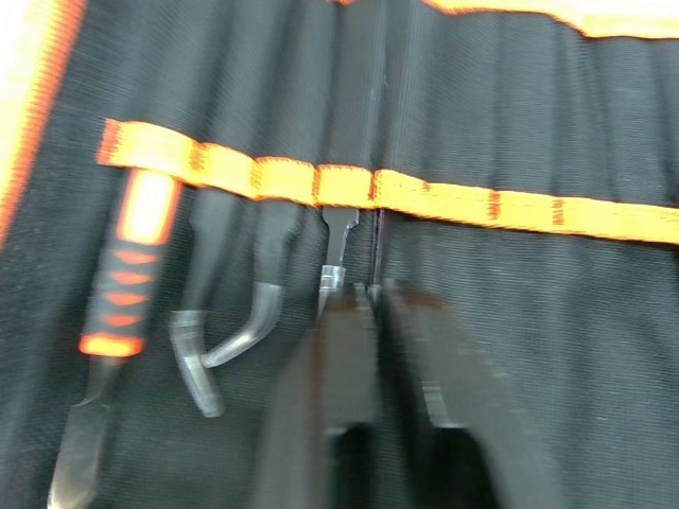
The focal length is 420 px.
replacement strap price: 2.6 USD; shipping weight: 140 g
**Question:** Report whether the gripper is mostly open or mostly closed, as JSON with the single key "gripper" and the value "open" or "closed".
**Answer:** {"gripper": "closed"}

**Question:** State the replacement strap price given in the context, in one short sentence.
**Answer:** The replacement strap price is 2.6 USD.

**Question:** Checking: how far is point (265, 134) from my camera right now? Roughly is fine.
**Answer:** 11 cm

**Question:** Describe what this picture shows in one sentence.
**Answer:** A dark gripper is over a black fabric tool roll with orange trim, which holds several slim hand tools under an orange strap.

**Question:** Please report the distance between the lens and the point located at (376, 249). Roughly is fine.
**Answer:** 11 cm

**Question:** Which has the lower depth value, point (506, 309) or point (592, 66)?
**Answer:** point (506, 309)

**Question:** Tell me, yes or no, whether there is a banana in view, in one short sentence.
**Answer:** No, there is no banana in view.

